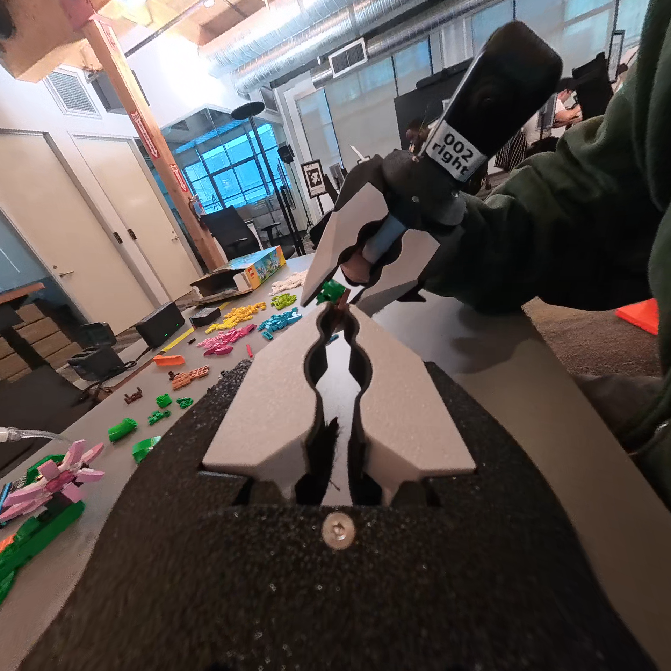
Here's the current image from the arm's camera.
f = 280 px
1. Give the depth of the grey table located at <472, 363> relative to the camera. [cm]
25.9 centimeters or so.
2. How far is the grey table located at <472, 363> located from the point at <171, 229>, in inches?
Estimated: 225.4 inches.
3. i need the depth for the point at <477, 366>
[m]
Approximately 0.255 meters.
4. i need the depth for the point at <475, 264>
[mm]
Depth: 275 millimeters.
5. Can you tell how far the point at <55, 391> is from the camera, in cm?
Roughly 46.6 centimeters from the viewpoint.
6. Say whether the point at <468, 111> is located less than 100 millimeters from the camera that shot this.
no
